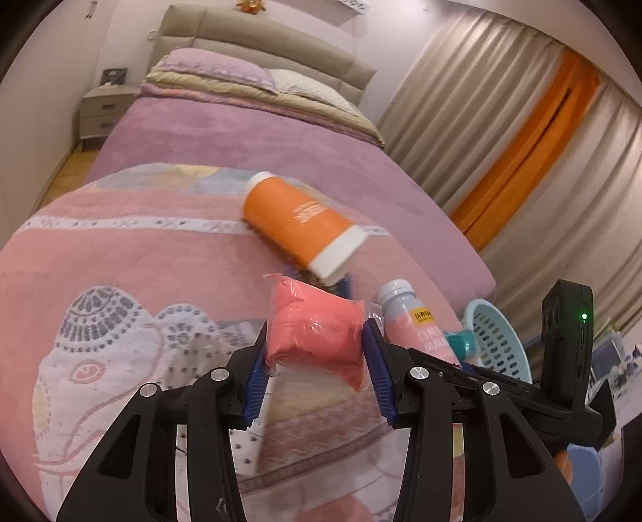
Between point <208, 162> and point <248, 201>, which is at greater depth? Use a full sentence. Of point <208, 162> and point <248, 201>, the one with the larger depth is point <208, 162>.
What's the camera's distance to point <377, 57>? Use a full sentence. The camera sees point <377, 57> at a depth of 1.753m.
Pick the farther one: point <155, 313> or point <480, 242>. Use a full sentence. Measured from the camera, the farther of point <155, 313> and point <480, 242> is point <480, 242>.
How big is the depth gap between point <194, 204> and point <235, 303>? Use a full sentence. Along the depth axis, point <194, 204> lies beyond point <235, 303> by 0.039m.
